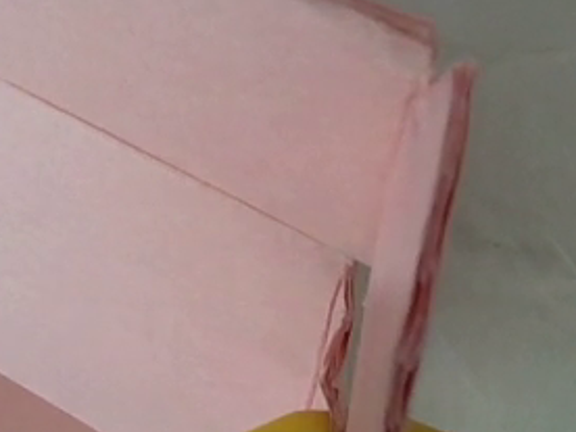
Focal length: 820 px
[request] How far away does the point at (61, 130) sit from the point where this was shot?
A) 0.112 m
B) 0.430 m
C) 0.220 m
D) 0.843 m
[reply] A)
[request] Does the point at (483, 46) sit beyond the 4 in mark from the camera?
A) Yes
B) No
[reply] A)
